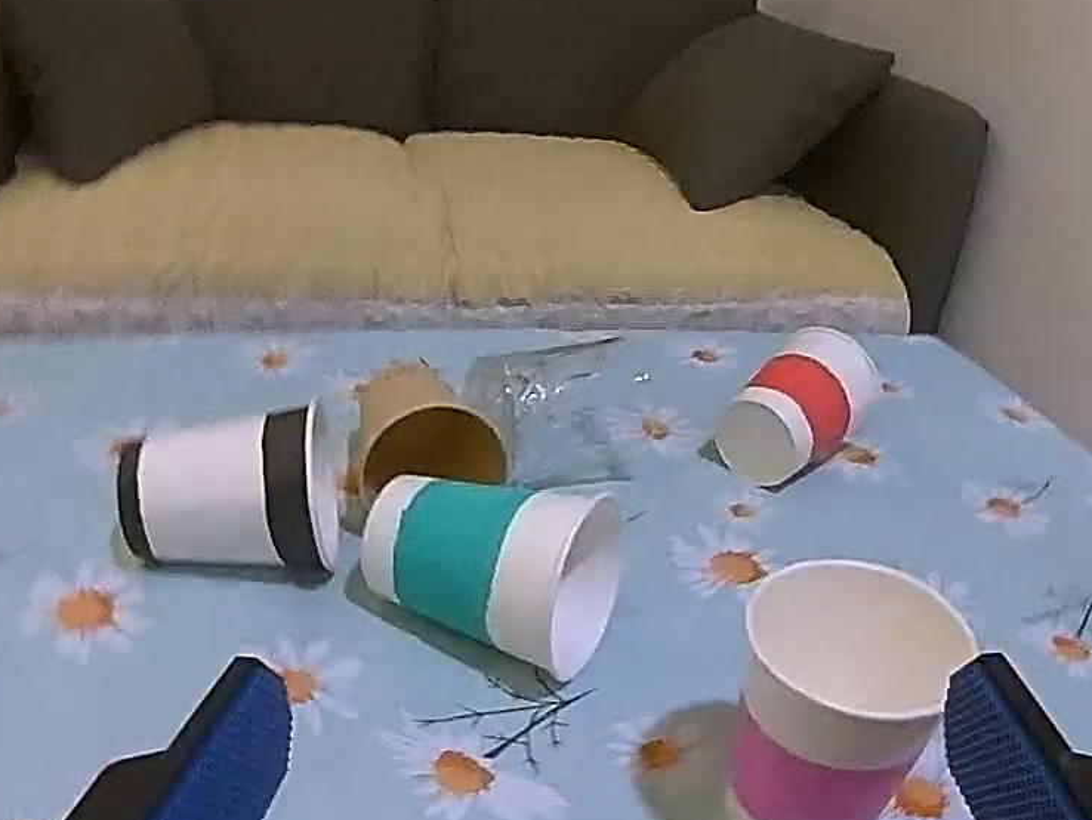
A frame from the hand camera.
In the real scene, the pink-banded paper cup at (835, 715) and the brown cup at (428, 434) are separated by 23.9 cm, point to point.
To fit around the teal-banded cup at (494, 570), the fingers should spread 6.3 cm.
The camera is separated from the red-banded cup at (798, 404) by 50.2 cm.
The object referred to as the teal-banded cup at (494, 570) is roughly 10.9 cm long.
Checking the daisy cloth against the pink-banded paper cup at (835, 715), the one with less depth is the pink-banded paper cup.
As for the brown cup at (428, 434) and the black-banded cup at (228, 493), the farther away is the brown cup.
